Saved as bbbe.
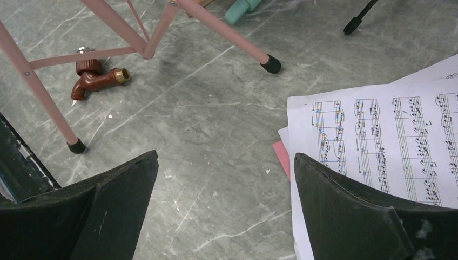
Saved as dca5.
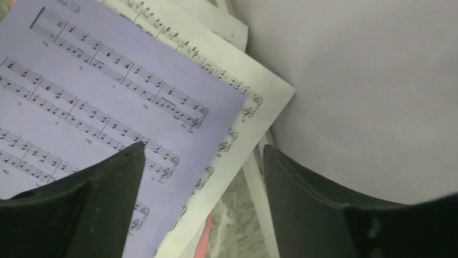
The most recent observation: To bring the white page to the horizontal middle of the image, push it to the right.
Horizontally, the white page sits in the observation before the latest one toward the right.
